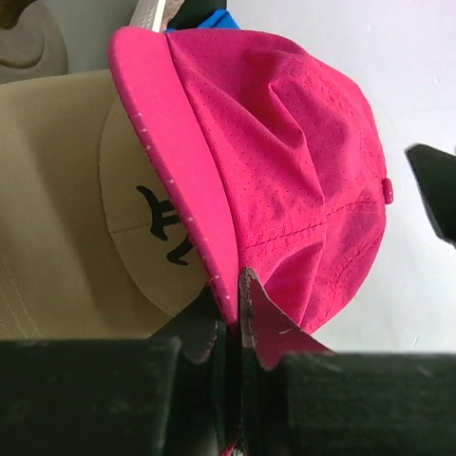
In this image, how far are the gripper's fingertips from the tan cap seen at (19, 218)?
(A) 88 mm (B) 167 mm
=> A
